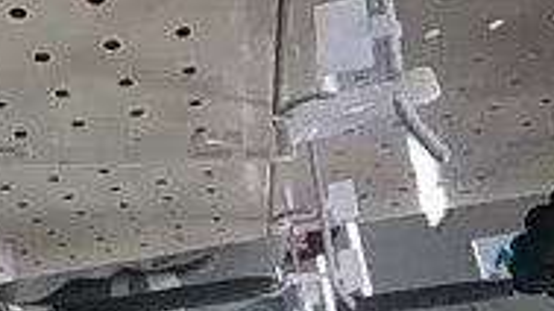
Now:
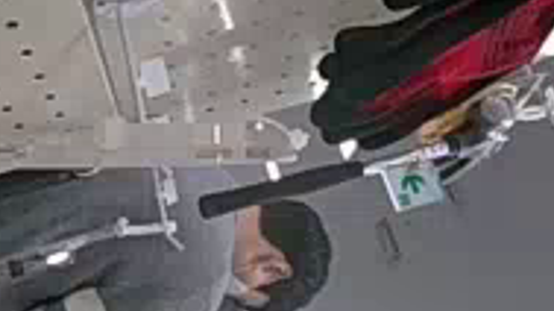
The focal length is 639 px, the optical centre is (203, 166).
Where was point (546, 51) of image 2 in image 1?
out of view
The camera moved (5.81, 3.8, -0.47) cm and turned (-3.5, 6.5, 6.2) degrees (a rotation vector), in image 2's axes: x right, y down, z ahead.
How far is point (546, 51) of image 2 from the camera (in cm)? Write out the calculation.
Same point in image 1: out of view, so can't triangulate
Depth ≈ 35.9 cm
